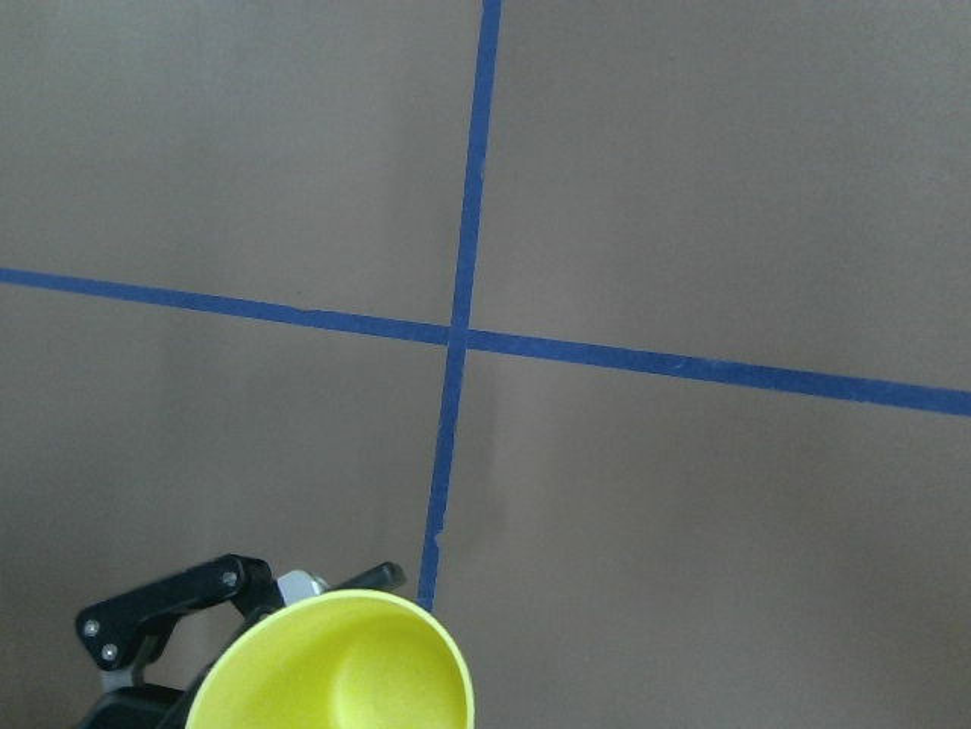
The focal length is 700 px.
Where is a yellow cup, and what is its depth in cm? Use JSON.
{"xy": [345, 659], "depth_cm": 20.8}
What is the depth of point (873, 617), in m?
0.29
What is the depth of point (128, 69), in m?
0.44
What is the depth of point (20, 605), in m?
0.47
